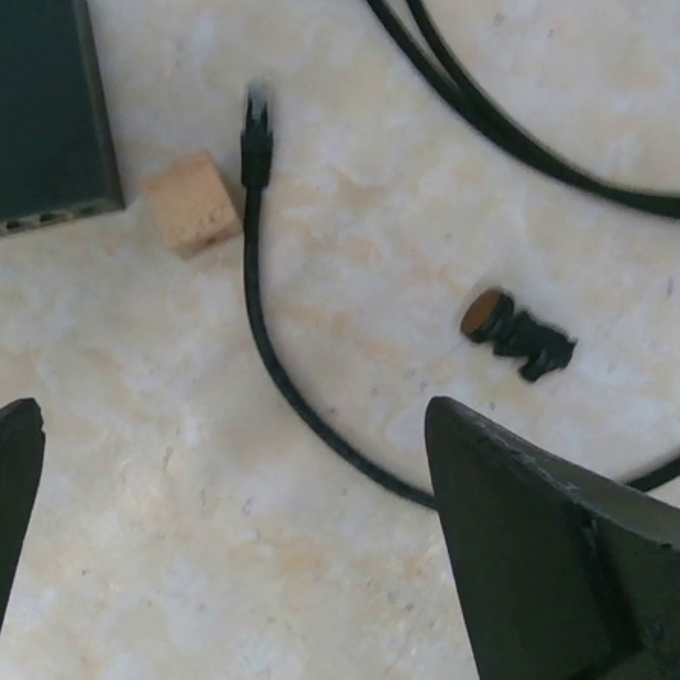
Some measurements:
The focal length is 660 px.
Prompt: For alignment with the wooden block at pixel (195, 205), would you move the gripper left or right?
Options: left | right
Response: left

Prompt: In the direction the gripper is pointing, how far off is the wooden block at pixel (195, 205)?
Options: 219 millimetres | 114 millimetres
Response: 114 millimetres

